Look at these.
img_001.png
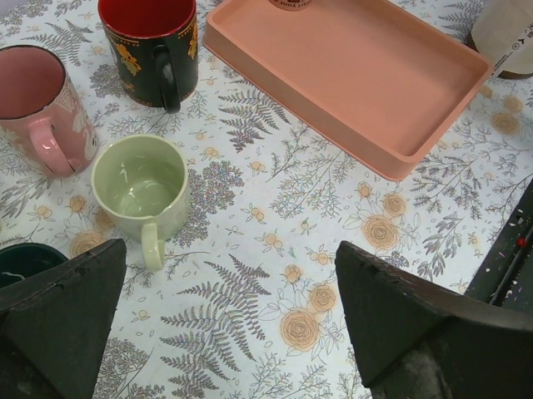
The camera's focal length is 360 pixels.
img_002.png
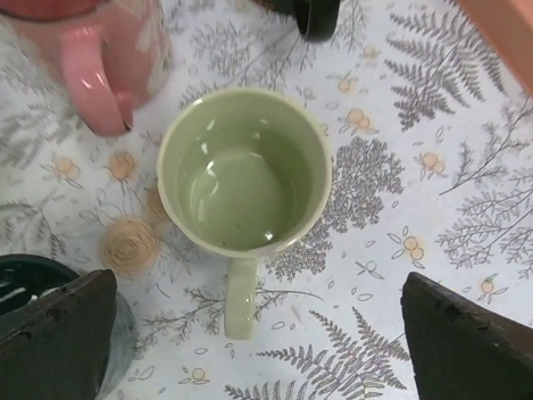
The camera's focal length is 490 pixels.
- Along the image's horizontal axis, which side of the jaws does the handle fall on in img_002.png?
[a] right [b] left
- b
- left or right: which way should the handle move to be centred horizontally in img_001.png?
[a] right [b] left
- a
